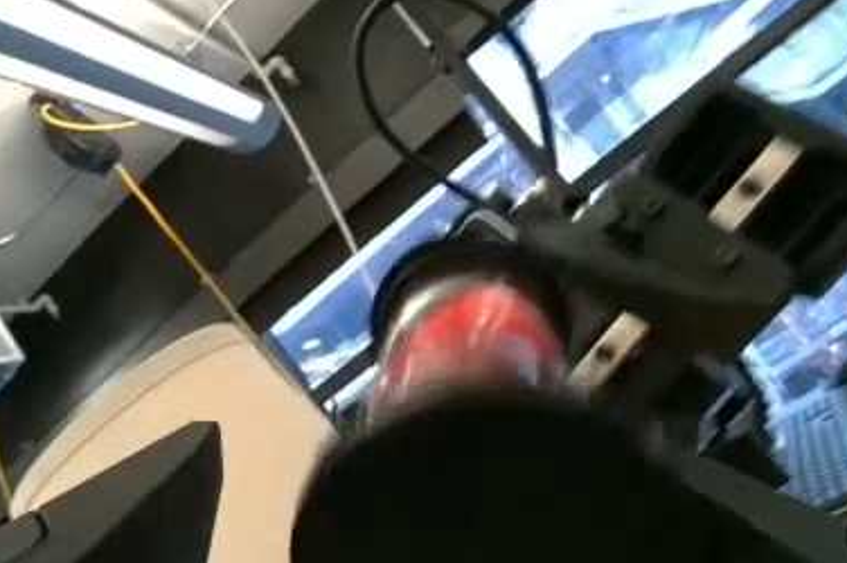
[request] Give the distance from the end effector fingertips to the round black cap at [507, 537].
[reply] 3.3cm
